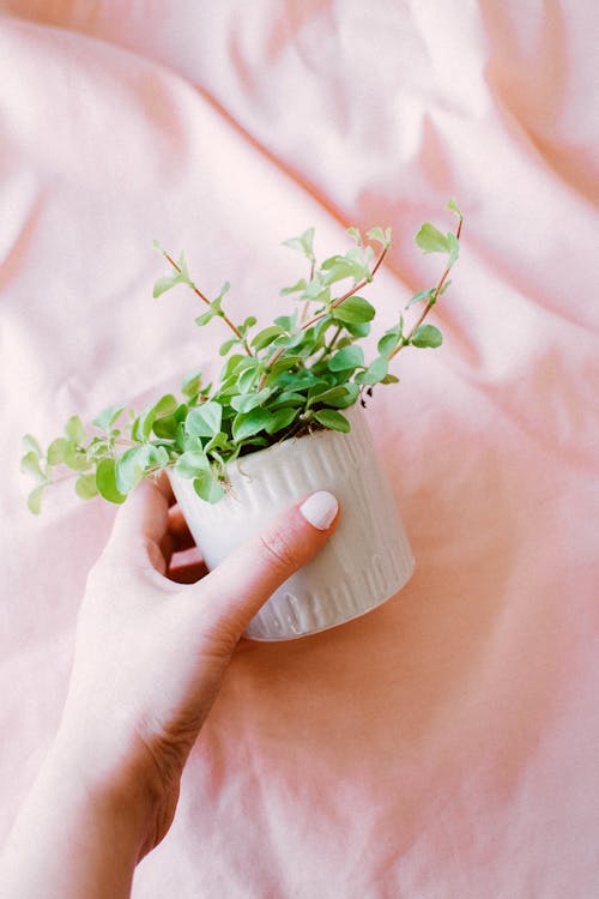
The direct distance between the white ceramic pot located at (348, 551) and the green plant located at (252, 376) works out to 75 mm.
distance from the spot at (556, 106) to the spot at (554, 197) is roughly 44 mm
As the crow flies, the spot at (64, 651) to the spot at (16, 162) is 219 mm.
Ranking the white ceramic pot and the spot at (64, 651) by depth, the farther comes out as the spot at (64, 651).
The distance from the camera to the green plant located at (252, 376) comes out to 494 mm.
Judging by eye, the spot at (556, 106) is 636 mm from the camera.
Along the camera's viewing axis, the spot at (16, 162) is 641 mm out.
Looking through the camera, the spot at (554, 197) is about 625 mm away.
